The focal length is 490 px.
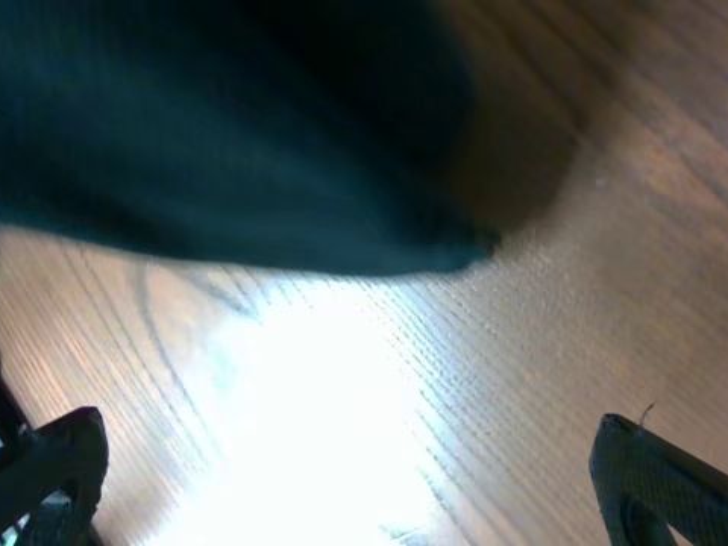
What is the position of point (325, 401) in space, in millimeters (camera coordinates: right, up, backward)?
(-21, -70, -270)

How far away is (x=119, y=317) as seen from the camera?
0.325m

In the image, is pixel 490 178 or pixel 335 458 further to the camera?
pixel 335 458

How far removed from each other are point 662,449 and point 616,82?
0.628 ft

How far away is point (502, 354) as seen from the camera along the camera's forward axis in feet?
0.775

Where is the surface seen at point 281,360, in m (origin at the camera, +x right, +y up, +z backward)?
(-0.047, -0.050, -0.280)

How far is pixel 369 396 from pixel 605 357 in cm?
11.5

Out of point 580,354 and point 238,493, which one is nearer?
point 580,354

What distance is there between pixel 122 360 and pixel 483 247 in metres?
0.245

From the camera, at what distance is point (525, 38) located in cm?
23.4

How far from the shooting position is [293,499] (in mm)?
276

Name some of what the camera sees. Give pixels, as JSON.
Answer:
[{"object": "black garment", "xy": [172, 137]}]

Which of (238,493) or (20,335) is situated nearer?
(238,493)

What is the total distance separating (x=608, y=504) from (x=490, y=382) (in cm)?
14.8

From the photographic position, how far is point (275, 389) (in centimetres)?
28.1

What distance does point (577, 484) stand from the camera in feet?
0.735

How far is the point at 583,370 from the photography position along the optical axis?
224 millimetres

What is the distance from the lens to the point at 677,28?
212 millimetres
